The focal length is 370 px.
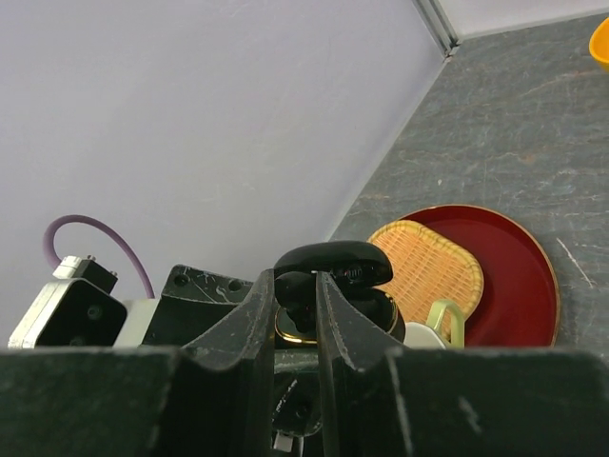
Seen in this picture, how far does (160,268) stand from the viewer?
0.628 m

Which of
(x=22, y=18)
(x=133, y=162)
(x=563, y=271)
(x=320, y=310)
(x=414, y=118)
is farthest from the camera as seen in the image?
(x=414, y=118)

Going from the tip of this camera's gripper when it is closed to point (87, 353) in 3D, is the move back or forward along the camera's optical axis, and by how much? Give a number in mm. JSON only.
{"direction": "back", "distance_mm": 114}

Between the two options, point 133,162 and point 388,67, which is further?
point 388,67

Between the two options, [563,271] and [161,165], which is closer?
[563,271]

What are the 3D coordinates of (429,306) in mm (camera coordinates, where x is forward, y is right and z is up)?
(472, 162, -98)

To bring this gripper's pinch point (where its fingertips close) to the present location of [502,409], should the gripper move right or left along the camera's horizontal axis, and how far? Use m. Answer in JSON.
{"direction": "right", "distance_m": 0.019}

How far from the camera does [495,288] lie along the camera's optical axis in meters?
0.441

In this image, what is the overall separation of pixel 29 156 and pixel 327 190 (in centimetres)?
49.6

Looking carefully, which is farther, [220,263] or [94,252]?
[220,263]

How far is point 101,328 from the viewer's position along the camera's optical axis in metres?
0.203

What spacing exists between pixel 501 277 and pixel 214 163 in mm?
461

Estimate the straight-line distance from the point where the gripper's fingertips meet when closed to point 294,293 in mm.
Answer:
6

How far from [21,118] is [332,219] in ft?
1.713

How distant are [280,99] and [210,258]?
309mm

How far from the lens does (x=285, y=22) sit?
624 millimetres

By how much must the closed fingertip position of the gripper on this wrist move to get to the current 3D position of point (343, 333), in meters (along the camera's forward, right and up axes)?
(-0.063, 0.011, -0.003)

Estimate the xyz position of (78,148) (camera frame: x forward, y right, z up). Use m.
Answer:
(0.521, -0.317, 0.115)

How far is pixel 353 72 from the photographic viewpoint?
0.717 meters

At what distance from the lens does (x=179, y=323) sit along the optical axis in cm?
20.7

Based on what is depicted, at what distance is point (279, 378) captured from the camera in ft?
0.546

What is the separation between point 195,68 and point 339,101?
0.279 metres

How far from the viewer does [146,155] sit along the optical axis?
1.867 feet

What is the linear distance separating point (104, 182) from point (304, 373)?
50.6cm

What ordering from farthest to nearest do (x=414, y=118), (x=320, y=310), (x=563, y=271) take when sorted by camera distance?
(x=414, y=118)
(x=563, y=271)
(x=320, y=310)

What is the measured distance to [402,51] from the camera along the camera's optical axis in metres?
0.764

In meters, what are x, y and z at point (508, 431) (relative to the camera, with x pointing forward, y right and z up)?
(0.030, 0.017, -0.017)
